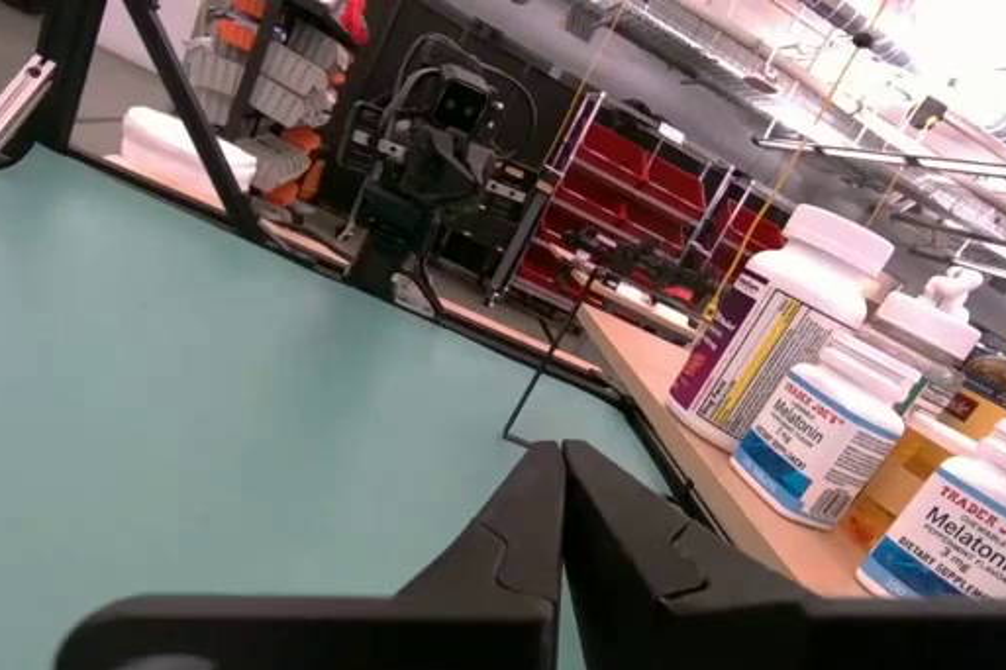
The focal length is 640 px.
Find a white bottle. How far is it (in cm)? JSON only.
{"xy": [826, 431], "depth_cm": 27.2}
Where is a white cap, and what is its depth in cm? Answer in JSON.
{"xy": [816, 226], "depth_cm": 31.3}
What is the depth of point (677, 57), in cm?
457.7
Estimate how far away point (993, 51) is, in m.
3.927
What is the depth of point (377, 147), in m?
0.556
